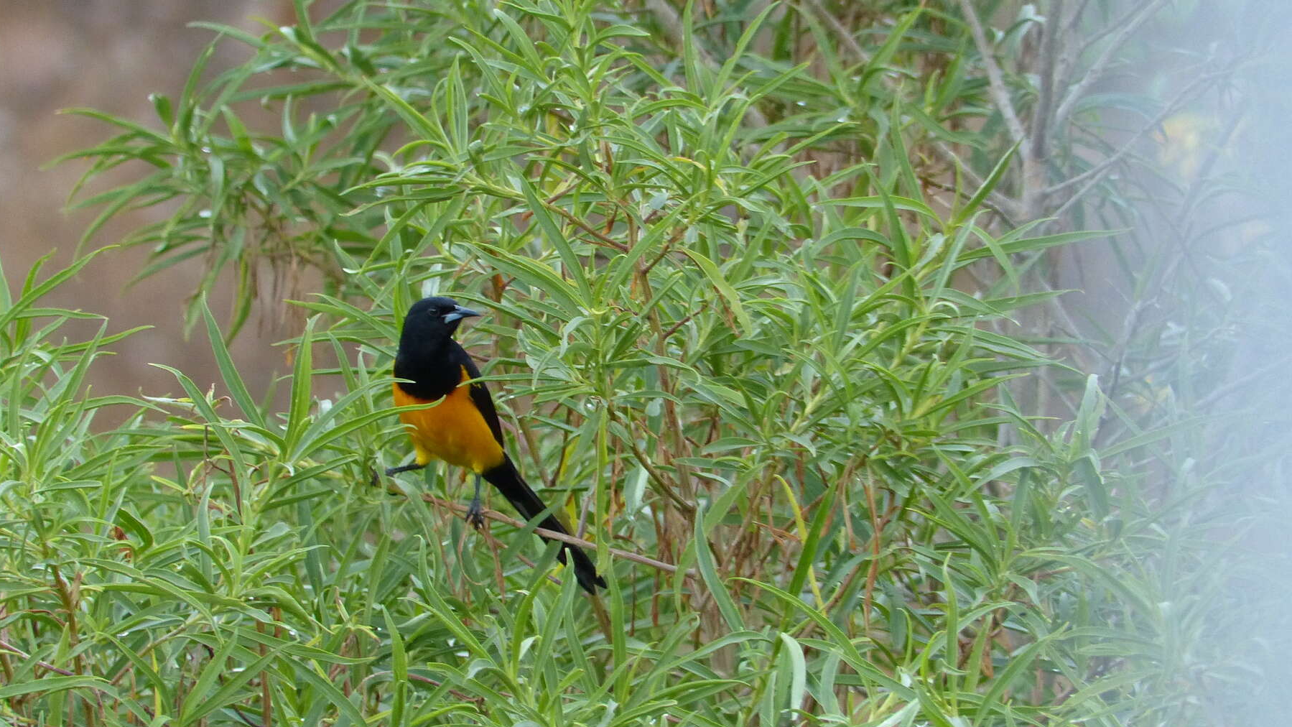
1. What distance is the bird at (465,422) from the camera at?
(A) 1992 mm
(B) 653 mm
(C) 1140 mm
C
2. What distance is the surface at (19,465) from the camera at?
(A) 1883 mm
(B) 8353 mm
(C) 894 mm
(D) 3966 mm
C
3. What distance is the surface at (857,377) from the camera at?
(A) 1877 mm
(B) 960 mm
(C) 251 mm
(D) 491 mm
B
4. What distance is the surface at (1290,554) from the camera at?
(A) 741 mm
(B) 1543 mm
A
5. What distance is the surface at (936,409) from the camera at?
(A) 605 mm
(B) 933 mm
B
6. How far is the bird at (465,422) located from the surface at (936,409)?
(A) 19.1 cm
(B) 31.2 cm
B
